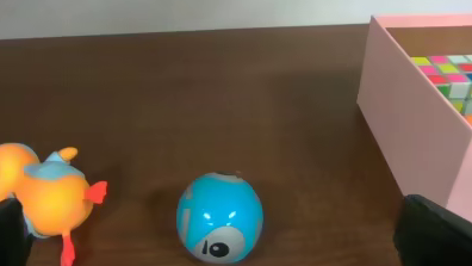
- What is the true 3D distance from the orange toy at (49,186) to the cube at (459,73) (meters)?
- About 0.367m, straight-line.
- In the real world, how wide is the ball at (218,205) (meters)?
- Maybe 0.056m.
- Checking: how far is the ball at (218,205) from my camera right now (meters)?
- About 0.244m.
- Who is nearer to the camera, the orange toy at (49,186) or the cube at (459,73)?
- It's the orange toy.
